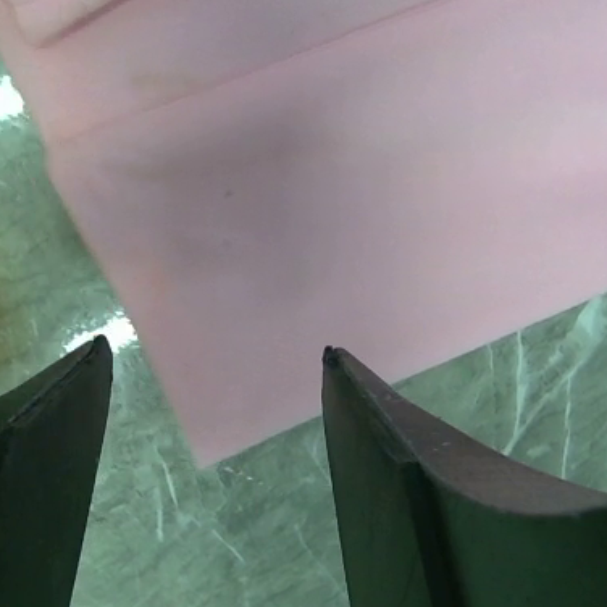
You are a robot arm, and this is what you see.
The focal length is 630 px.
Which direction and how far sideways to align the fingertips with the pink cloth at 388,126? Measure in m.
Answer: Right by 0.05 meters
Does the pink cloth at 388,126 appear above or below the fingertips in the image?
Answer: Above
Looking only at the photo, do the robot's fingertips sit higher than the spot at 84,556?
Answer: Yes
